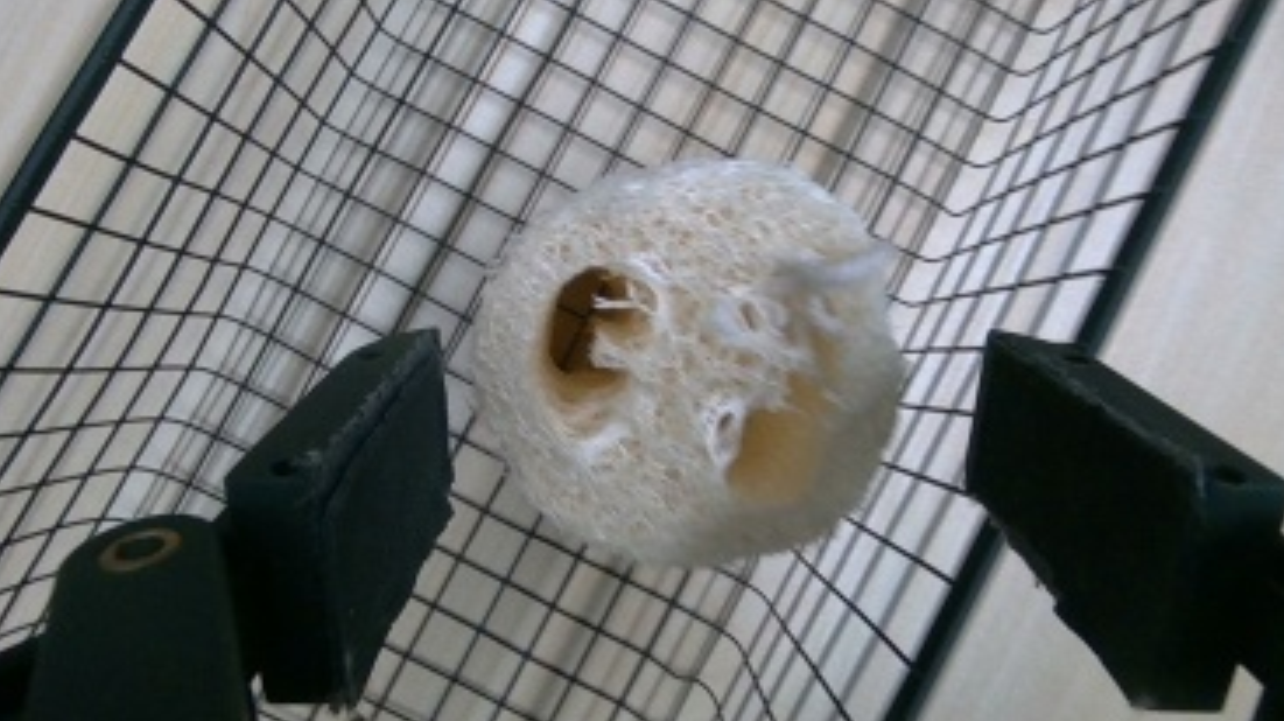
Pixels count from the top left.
For a two-finger grasp, how wide is the pale round loofah sponge at (690, 372)? Round it.
Approx. 2 inches
Depth estimate for the pale round loofah sponge at (690, 372), please. Round it.
Approx. 4 inches
